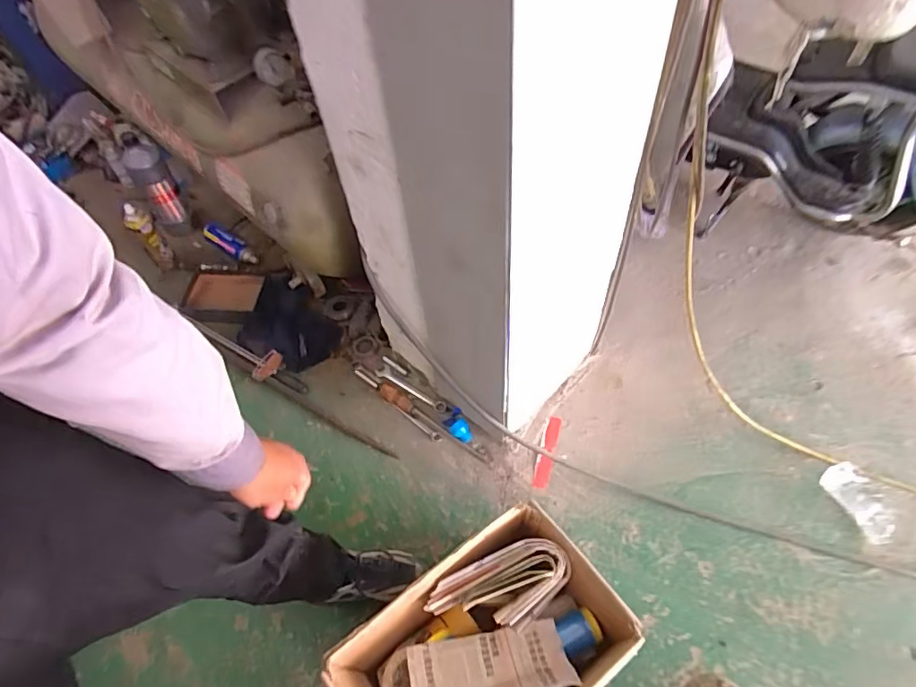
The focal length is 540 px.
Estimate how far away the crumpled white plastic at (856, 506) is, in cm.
121.6
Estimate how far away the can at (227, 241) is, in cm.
159.6
